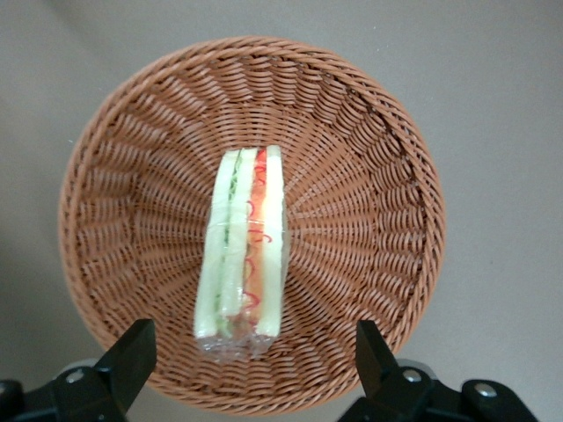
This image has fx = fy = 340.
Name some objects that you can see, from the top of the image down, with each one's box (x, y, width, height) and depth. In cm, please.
- brown wicker basket: [60, 37, 384, 378]; 30.0 cm
- wrapped sandwich: [194, 146, 95, 214]; 19.1 cm

